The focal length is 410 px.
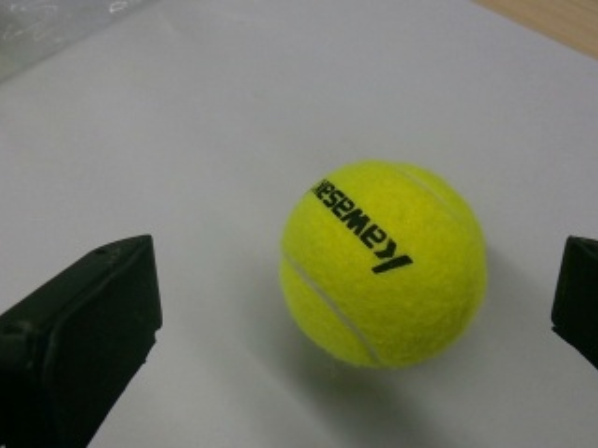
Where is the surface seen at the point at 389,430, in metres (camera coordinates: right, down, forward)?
(0.032, 0.072, 0.139)

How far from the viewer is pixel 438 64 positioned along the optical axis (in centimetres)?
22.1

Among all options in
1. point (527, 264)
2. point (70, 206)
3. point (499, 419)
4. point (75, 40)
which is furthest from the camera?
point (75, 40)

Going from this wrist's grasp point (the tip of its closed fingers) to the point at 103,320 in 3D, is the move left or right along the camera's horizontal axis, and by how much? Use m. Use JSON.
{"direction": "left", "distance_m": 0.047}

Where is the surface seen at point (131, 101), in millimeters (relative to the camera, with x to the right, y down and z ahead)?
(-90, -66, 223)

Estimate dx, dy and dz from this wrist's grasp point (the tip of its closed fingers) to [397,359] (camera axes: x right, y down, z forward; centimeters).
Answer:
(1.2, 3.1, 0.0)

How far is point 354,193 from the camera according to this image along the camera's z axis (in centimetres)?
11.2

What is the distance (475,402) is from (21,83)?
279mm

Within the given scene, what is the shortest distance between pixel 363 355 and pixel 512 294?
0.265 feet

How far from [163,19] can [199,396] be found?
0.731ft

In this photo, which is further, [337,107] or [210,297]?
[337,107]

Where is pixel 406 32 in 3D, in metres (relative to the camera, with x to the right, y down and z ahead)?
(0.063, -0.113, 0.235)

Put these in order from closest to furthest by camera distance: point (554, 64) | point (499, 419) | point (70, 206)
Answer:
point (499, 419) → point (70, 206) → point (554, 64)

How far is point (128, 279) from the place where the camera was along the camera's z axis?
0.076m

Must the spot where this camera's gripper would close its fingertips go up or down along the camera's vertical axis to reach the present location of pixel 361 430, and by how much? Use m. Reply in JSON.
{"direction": "down", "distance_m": 0.065}

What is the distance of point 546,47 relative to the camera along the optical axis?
221 millimetres

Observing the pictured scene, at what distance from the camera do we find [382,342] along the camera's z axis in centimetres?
10.7

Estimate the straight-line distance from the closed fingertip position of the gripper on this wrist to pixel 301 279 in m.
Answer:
0.017

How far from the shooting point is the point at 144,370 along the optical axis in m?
0.155

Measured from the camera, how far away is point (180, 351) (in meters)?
0.158

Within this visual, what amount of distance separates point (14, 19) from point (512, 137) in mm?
306

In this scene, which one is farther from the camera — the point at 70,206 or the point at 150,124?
the point at 150,124

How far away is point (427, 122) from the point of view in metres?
0.202

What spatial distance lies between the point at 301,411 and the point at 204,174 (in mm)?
114

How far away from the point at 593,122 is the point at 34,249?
27.1 cm

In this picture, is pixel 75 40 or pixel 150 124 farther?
pixel 75 40

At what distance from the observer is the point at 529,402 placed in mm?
139
